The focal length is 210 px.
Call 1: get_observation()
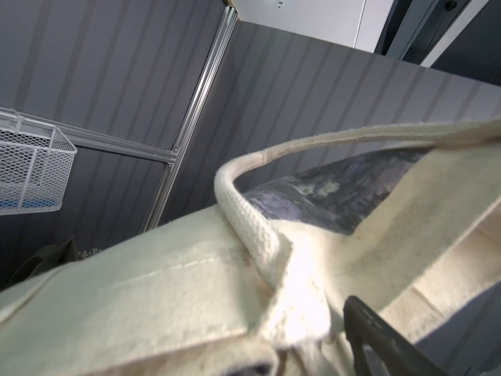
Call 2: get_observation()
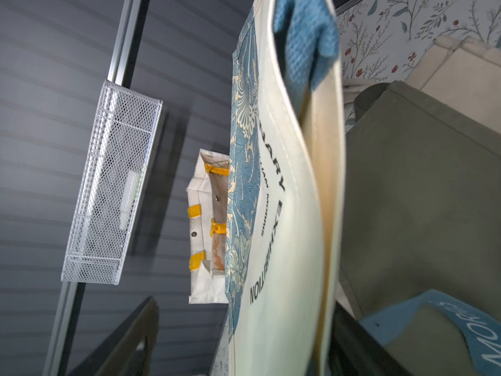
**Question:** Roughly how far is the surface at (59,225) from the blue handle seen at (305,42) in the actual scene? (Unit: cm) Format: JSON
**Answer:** {"result_cm": 62.7}

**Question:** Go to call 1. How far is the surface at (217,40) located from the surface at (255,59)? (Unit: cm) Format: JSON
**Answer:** {"result_cm": 13.9}

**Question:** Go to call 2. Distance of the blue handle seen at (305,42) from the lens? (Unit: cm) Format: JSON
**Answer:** {"result_cm": 6.8}

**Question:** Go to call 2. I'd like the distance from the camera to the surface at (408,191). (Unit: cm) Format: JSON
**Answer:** {"result_cm": 27.7}

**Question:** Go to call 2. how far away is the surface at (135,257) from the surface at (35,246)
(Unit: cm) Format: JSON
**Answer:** {"result_cm": 21.4}

